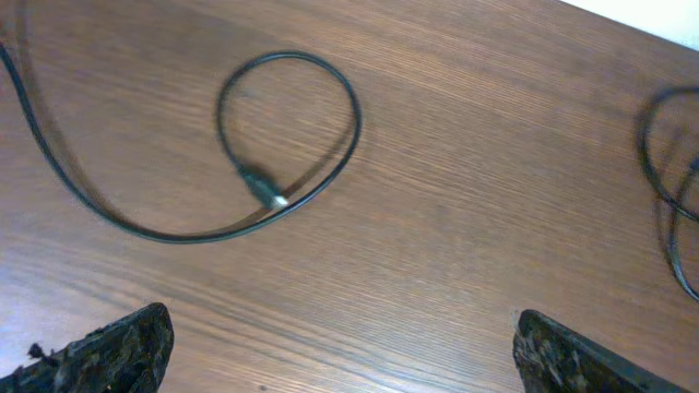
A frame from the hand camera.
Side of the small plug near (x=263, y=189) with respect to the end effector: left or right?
From what I can see, left.

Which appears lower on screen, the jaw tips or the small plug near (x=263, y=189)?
The jaw tips are lower in the picture.

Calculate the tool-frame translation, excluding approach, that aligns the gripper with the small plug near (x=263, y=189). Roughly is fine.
Shift 7 cm to the left and 5 cm down.

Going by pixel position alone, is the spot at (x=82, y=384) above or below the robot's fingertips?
In the picture, the spot at (x=82, y=384) is below the robot's fingertips.

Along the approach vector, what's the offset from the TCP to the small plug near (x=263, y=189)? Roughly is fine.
The small plug near (x=263, y=189) is 21 cm ahead.

